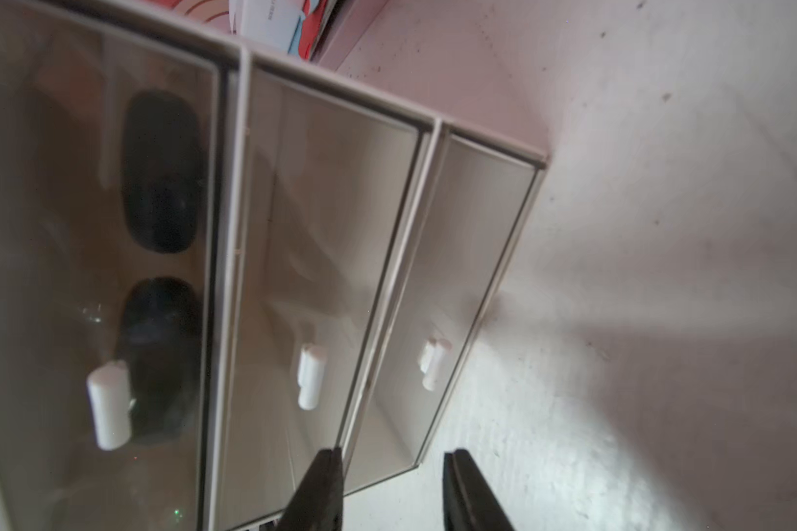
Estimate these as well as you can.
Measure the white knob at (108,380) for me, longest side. I make the white knob at (108,380) about 0.021 m.
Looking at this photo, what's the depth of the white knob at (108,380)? Looks like 0.076 m.
